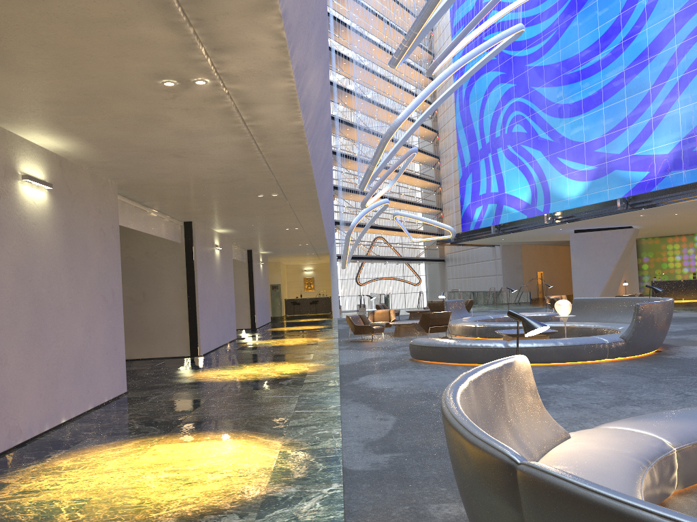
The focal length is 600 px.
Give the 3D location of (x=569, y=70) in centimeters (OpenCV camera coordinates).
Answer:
(1111, -1064, 3035)

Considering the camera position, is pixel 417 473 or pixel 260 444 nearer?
pixel 417 473

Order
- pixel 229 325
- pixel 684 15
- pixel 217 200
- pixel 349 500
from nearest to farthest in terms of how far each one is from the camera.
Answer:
pixel 349 500 → pixel 217 200 → pixel 229 325 → pixel 684 15

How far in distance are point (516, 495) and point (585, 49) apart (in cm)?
3180

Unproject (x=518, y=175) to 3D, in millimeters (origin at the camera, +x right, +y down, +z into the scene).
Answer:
(9819, -6131, 34879)

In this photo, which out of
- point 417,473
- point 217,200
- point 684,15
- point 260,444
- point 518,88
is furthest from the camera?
point 518,88

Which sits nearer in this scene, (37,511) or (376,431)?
(37,511)

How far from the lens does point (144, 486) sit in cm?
487

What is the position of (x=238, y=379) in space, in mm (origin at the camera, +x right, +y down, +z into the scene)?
(-1960, 1750, 10754)

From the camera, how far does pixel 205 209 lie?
1340cm

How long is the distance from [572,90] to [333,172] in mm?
18762

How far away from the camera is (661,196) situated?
2338cm

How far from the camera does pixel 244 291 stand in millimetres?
26108

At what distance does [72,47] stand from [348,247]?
2925cm

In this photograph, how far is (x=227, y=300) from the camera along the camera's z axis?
19.2 meters

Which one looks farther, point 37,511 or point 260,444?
point 260,444

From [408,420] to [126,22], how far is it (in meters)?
4.76

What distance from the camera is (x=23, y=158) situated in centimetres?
692

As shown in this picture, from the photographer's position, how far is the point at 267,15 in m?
4.24

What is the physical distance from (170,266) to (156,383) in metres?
5.15

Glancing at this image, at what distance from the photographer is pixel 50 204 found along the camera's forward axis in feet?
24.7

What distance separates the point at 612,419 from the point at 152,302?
1188cm

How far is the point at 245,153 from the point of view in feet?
27.4
